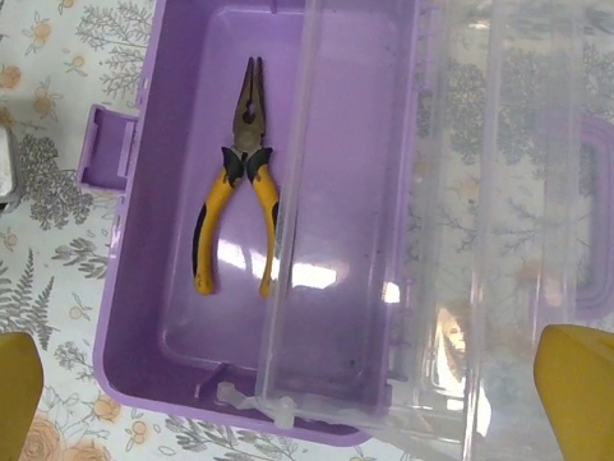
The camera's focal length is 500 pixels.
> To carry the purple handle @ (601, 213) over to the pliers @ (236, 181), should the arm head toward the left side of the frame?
yes
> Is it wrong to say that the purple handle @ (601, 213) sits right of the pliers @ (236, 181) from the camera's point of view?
no
